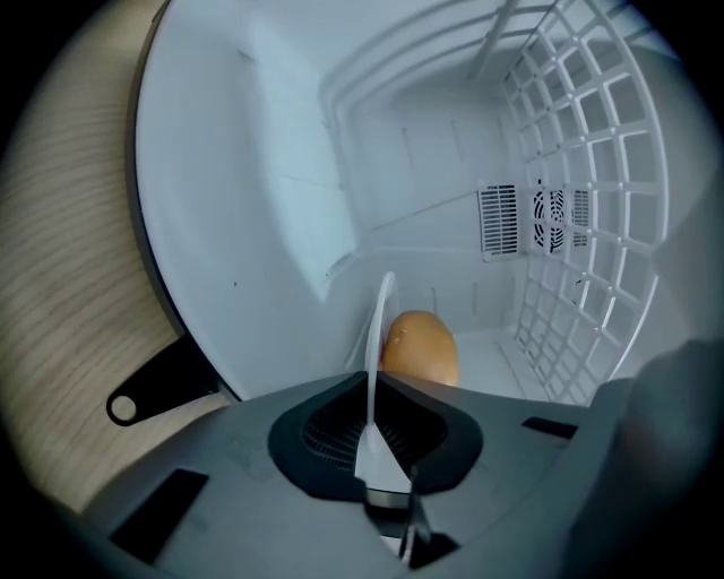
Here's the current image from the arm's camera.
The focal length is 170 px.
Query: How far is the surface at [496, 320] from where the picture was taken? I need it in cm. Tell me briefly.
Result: 22.1 cm, roughly.
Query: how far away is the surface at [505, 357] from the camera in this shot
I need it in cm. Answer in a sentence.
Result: It's roughly 18.1 cm from the lens.
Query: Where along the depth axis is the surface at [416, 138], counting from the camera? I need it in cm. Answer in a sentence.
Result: I'd estimate 15.1 cm.
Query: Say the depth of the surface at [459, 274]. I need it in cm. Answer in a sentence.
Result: It's roughly 21.1 cm from the lens.
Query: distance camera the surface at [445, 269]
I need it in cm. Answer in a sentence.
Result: The surface at [445, 269] sits about 21.2 cm away.
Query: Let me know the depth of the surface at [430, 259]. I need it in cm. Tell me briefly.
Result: 21.0 cm.
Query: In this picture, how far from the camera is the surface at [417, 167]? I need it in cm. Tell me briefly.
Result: 16.7 cm from the camera.
